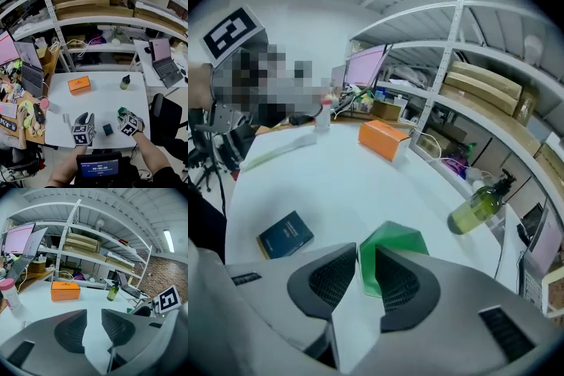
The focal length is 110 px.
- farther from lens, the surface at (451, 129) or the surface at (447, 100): The surface at (451, 129)
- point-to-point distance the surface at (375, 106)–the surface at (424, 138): 52.5 cm
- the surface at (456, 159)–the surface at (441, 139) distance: 24.6 cm
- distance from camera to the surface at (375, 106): 81.6 cm
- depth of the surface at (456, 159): 93.8 cm
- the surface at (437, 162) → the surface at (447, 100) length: 47.8 cm
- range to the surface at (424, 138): 94.8 cm
